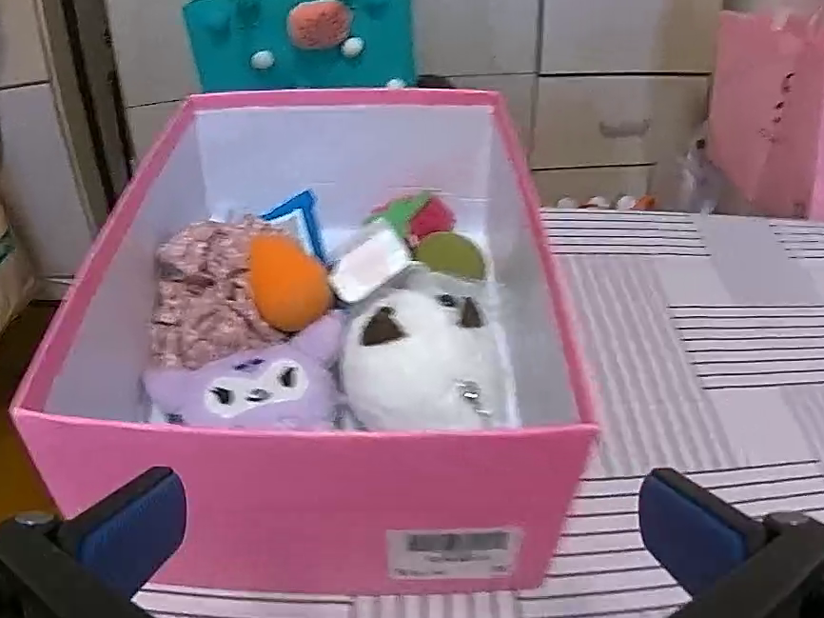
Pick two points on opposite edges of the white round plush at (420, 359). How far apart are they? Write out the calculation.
True span ≈ 7.1 cm
Edge pixels: (343, 359), (499, 359)
Span in pixels = 499 - 343 = 156 px
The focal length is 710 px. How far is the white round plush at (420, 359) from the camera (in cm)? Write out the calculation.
Distance from the camera = focal length * true span / span in pixels = 710 * 7.1 / 156 = 32.3 cm
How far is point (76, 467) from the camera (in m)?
0.23
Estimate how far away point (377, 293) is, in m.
0.37
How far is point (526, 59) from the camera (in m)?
1.14
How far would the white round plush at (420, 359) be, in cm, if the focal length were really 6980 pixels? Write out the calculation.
Distance from the camera = focal length * true span / span in pixels = 6980 * 7.1 / 156 = 317.7 cm
